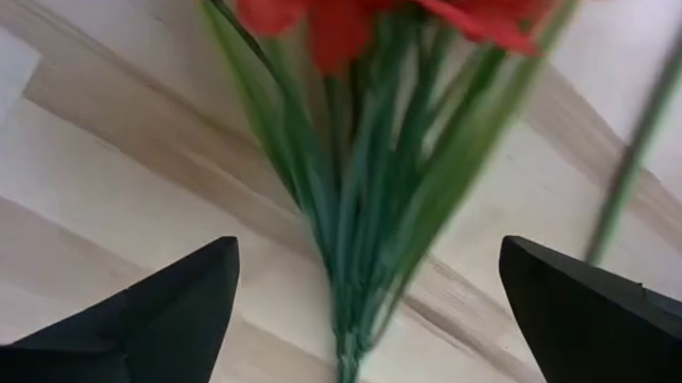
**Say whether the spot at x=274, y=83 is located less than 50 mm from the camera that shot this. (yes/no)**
no

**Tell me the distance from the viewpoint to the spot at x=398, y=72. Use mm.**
114

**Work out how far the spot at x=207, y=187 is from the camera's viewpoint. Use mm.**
128

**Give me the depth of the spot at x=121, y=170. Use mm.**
122

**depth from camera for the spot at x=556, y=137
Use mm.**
136

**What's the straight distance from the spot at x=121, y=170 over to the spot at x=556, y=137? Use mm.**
138

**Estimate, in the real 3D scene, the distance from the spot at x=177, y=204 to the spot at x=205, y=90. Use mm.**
37

